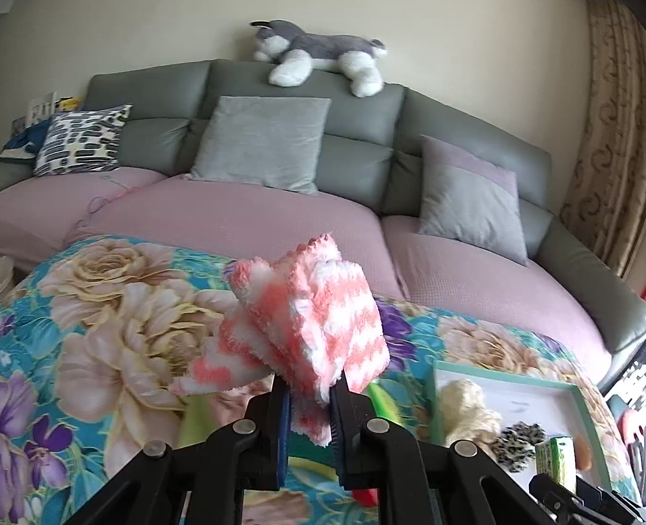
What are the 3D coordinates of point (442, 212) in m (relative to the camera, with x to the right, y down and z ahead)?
(0.350, -0.154, 0.791)

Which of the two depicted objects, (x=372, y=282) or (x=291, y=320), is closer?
(x=291, y=320)

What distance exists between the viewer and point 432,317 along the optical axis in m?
0.431

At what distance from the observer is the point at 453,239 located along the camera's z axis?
0.792 metres

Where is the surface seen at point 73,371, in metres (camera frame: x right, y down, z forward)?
(-0.255, 0.102, 0.196)

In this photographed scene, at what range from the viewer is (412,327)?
39.5 centimetres

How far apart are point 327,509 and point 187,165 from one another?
1.128 m

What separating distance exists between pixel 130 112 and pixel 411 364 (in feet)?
4.582

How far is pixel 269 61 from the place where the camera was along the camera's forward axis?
1001mm

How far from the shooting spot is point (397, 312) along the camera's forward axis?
421 mm

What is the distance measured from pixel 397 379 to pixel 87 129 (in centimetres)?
130.1

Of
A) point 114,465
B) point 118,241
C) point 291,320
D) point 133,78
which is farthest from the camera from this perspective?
point 133,78

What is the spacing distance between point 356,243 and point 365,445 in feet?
1.869

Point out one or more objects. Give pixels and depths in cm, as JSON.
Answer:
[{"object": "folded pink-and-white fluffy cloth", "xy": [307, 322], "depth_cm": 9.3}, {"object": "floral tablecloth", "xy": [86, 332], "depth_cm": 23.7}]

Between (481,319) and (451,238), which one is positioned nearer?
(481,319)

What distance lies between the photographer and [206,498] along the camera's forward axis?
0.138ft

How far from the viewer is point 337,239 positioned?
0.614 m

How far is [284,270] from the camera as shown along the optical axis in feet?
0.358
